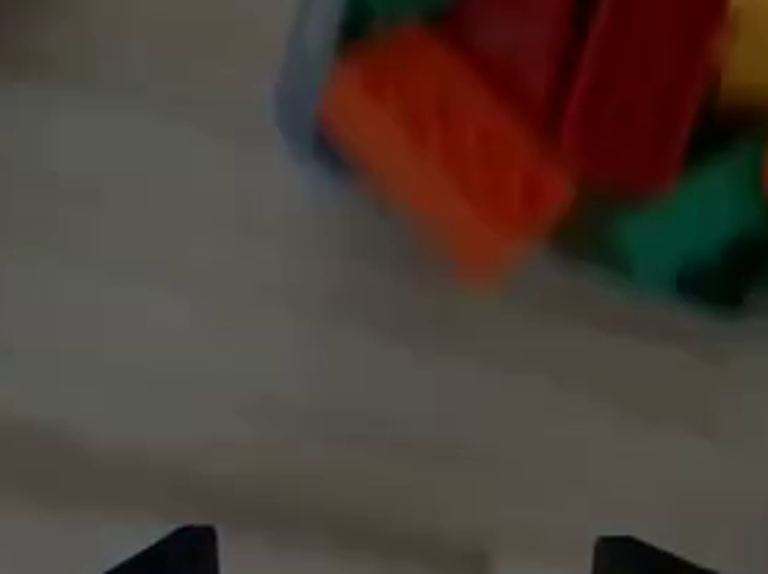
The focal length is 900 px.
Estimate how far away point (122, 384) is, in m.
0.305
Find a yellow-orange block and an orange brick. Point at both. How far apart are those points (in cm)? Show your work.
Yellow-orange block: at (761, 1), depth ≈ 22.0 cm
Orange brick: at (448, 153), depth ≈ 22.8 cm
Gap in the image plane ≈ 8.5 cm
Depth gap = 22.8 − 22.0 = 0.8 cm
Distance = √(gap in the image plane² + depth gap²) = √(8.5² + 0.8²) = 8.5 cm
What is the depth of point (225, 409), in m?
0.305
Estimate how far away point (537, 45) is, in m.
0.230
